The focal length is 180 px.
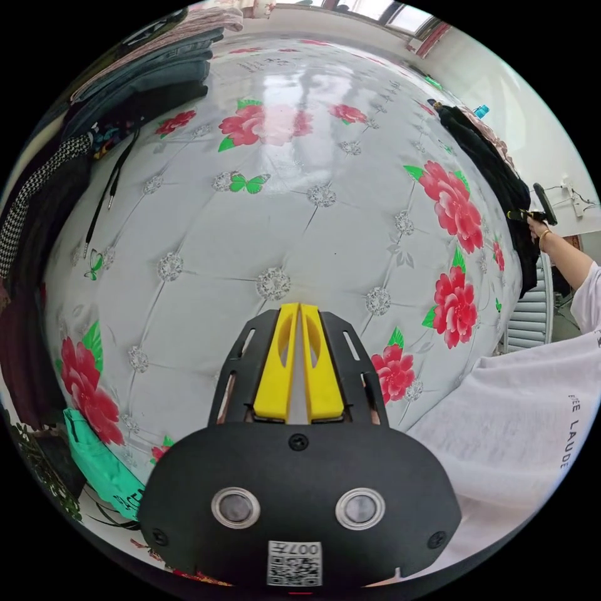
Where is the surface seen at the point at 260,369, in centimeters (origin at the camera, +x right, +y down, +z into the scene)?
(-1.9, 2.9, 7.5)

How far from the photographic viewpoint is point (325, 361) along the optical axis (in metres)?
0.081

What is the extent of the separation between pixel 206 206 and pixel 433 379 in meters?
0.350

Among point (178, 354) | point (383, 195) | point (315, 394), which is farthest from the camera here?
point (383, 195)

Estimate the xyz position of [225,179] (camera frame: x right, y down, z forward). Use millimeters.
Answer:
(-86, -141, 158)

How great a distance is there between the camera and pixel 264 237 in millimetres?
162

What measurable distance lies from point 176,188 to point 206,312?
15.5 centimetres

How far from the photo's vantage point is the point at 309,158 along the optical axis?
17.2 cm

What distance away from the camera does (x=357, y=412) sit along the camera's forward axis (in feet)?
0.193

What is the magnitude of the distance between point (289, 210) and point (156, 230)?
15.1 centimetres

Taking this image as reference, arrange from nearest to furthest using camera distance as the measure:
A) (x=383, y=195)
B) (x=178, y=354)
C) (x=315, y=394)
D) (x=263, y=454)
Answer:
(x=263, y=454) → (x=315, y=394) → (x=178, y=354) → (x=383, y=195)

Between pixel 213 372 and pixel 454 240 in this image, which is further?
pixel 454 240

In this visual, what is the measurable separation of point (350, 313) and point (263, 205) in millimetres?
143

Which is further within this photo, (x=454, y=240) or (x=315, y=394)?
(x=454, y=240)

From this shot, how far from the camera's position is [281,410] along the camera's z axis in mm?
60

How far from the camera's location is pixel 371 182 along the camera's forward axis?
0.600 feet

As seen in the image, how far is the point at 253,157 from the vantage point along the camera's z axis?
0.163 meters

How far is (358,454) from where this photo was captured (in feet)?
0.136

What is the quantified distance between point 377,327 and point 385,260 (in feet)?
0.243

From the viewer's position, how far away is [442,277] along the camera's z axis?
0.195 m

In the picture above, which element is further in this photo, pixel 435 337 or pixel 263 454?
pixel 435 337

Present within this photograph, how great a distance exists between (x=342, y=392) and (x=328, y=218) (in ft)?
0.544

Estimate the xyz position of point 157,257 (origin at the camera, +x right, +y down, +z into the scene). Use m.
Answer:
(-0.153, -0.050, 0.145)
